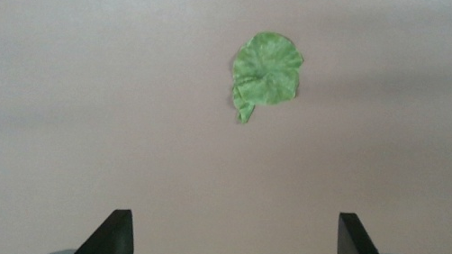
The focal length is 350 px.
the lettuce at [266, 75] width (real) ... 11.7 centimetres
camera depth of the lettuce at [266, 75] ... 54.3 centimetres
